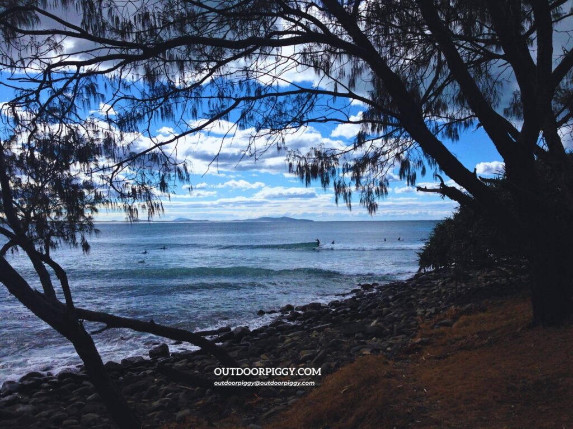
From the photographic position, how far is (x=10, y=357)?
8625 mm

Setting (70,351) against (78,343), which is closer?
(78,343)

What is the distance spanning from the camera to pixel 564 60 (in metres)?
3.88

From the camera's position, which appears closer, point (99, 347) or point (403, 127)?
point (403, 127)

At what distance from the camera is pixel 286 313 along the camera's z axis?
11281mm

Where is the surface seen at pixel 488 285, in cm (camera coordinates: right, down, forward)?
(416, 147, 815)

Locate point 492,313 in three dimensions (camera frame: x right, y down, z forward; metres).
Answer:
(3.25, 1.56, 6.24)

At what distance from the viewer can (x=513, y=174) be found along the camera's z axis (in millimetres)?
4594

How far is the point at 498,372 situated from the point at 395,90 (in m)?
2.92

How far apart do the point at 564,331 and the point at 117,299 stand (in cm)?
1527

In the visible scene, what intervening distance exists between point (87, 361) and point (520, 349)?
14.1ft

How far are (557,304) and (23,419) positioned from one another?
22.4ft

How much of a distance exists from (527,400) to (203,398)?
146 inches

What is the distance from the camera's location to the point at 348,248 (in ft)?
133

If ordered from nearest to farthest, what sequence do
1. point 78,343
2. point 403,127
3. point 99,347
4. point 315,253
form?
point 78,343 < point 403,127 < point 99,347 < point 315,253

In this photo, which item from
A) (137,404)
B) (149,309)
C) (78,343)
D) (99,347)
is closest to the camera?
(78,343)

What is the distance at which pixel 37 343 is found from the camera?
9453mm

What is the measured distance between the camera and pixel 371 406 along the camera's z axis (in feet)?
10.9

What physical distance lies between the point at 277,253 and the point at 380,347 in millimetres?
30436

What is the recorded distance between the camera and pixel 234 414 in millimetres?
4410

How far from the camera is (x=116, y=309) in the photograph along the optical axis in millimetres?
13992

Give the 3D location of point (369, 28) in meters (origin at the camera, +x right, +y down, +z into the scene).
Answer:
(0.99, -2.24, 4.75)

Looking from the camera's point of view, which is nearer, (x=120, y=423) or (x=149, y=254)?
(x=120, y=423)
